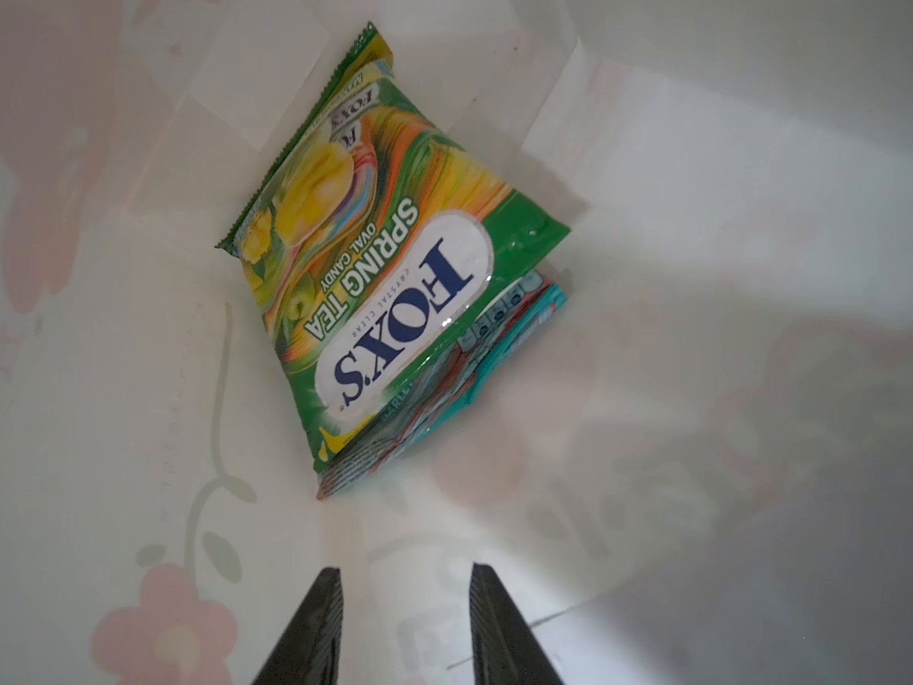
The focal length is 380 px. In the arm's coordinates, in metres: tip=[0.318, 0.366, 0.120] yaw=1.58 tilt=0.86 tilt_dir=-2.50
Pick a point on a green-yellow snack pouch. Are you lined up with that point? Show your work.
Green-yellow snack pouch: at (387, 244)
Going straight down, the gripper lands at: (523, 521)
Offset right in the image: about -0.035 m
Offset up in the image: about 0.114 m
Image right, in the arm's axes = (cos(yaw), sin(yaw)) = (cos(1.58), sin(1.58)) = (-0.009, 1.000)
Image up, in the arm's axes = (-sin(yaw), cos(yaw)) = (-1.000, -0.009)
Move = offset right * image right + offset up * image up = -0.035 * (-0.009, 1.000) + 0.114 * (-1.000, -0.009) = (-0.114, -0.036) m
Target = tip + move = (0.318, 0.366) + (-0.114, -0.036) = (0.204, 0.330) m
Length of the move = sqrt((-0.114)^2 + (-0.036)^2) = 0.120 m
Lined up (within 0.02 m)? 0.120 >= 0.02, so no
